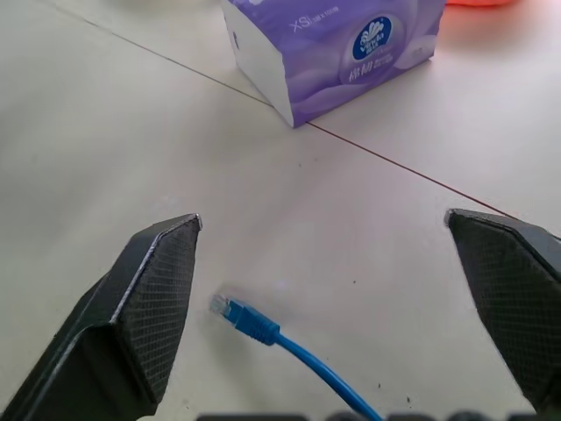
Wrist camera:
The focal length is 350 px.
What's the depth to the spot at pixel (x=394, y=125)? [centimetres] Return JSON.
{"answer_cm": 23.0}
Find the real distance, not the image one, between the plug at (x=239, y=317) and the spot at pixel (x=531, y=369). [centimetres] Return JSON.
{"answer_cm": 12.2}
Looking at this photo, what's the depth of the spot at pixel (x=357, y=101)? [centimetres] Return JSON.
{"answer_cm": 24.8}
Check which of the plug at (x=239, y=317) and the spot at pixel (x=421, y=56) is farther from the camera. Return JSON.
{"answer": "spot at pixel (x=421, y=56)"}
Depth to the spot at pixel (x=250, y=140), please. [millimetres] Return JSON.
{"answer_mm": 242}
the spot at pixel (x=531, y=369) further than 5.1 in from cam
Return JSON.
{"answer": false}
